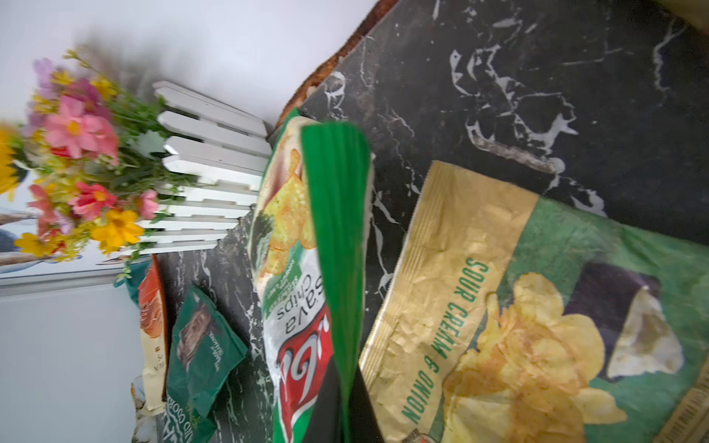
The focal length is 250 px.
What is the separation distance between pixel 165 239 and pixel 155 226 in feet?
0.17

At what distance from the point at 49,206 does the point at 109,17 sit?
17.2 centimetres

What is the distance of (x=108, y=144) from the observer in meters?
0.19

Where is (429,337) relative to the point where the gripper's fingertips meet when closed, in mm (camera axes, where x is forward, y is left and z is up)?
(90, -63, -28)

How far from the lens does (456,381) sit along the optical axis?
16.8 centimetres

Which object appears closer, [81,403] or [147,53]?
[147,53]

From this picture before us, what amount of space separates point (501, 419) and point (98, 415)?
2.872 feet

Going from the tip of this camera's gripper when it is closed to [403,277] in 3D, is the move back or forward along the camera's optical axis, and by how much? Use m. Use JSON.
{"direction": "forward", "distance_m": 0.096}

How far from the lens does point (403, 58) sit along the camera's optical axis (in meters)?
0.21

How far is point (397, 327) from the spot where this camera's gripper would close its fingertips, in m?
0.11

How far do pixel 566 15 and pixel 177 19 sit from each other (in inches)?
11.27

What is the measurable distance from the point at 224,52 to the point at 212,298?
352 mm

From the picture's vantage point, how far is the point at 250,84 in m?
0.29

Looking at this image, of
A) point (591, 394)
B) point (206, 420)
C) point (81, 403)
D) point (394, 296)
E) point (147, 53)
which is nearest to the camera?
point (591, 394)

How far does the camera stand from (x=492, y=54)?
171mm

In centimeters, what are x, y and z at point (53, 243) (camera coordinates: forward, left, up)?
(28.5, 33.4, -2.0)

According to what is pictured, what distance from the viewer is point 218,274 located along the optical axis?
0.42m

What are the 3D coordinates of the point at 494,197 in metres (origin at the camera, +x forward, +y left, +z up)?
(0.150, -0.091, 0.015)

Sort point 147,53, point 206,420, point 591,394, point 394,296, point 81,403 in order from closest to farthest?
point 591,394
point 394,296
point 147,53
point 206,420
point 81,403

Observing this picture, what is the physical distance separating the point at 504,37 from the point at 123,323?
0.96 meters

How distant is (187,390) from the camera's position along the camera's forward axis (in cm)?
40.6

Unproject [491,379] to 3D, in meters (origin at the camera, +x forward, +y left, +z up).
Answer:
(0.156, -0.093, -0.091)

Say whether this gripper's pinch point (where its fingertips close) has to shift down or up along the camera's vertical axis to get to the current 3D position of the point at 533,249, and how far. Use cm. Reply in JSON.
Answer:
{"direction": "up", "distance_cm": 3.7}

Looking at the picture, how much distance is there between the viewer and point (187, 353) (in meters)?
0.41

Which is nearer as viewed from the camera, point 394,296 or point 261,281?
point 394,296

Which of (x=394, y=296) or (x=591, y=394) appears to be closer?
(x=591, y=394)

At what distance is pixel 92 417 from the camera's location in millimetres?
585
